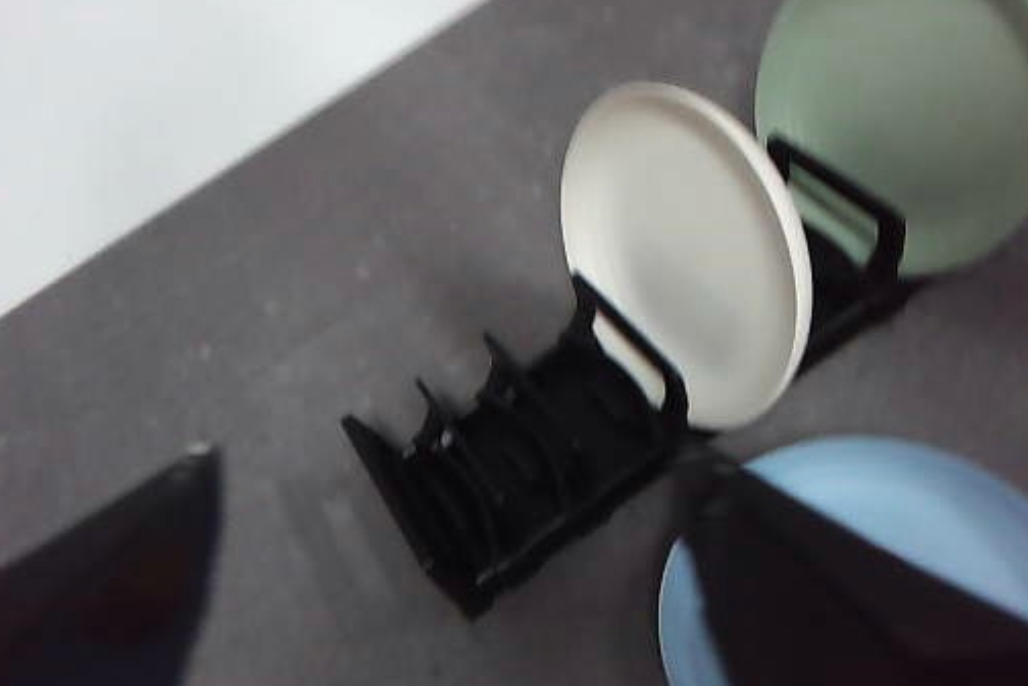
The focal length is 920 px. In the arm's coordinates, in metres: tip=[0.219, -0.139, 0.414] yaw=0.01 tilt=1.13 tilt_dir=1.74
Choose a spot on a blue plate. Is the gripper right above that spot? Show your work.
Blue plate: pixel (916, 499)
Where the gripper would land: below the image
Gap right in the image ≈ 0.129 m
Gap up in the image ≈ 0.182 m
Image right, in the arm's axes = (cos(yaw), sin(yaw)) = (cos(0.01), sin(0.01)) = (1.000, 0.010)
Image up, in the arm's axes = (-sin(yaw), cos(yaw)) = (-0.010, 1.000)
Move = gap right × image right + gap up × image up = 0.129 × (1.000, 0.010) + 0.182 × (-0.010, 1.000) = (0.127, 0.183) m
New position = tip + move = (0.219, -0.139) + (0.127, 0.183) = (0.346, 0.044) m
Distance to move = √(0.127² + 0.183²) = 0.223 m
Lined up (within 0.02 m)? 0.223 ≥ 0.02, so no
